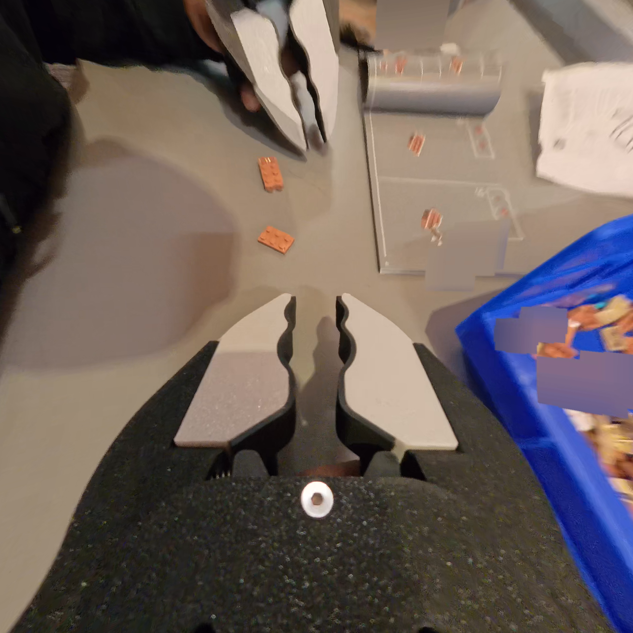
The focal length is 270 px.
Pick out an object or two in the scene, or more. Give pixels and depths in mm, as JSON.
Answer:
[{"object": "orange assembly", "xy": [271, 174], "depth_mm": 225}, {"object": "six-stud plate", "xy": [276, 239], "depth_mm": 204}, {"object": "white paper", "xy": [589, 126], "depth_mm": 264}]

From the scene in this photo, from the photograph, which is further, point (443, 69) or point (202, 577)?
point (443, 69)

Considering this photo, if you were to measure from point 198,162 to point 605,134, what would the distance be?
394 mm

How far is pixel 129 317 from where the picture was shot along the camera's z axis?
176 mm

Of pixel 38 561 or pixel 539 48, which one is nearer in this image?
pixel 38 561

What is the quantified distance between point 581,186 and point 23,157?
462mm

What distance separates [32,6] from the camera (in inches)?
9.07

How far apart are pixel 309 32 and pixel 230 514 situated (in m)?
0.287

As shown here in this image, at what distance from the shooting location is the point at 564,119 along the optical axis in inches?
10.44

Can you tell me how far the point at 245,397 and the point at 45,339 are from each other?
17.8 cm

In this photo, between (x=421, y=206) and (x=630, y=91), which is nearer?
(x=421, y=206)

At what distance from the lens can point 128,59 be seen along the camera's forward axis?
0.900 ft

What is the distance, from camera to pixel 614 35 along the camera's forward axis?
0.367 meters

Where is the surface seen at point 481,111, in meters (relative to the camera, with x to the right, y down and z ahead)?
(0.164, -0.203, 0.264)

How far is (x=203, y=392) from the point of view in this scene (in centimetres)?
7.5

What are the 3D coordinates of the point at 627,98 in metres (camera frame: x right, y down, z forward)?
(0.311, -0.217, 0.265)

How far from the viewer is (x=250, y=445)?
0.216ft

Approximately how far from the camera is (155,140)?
241mm
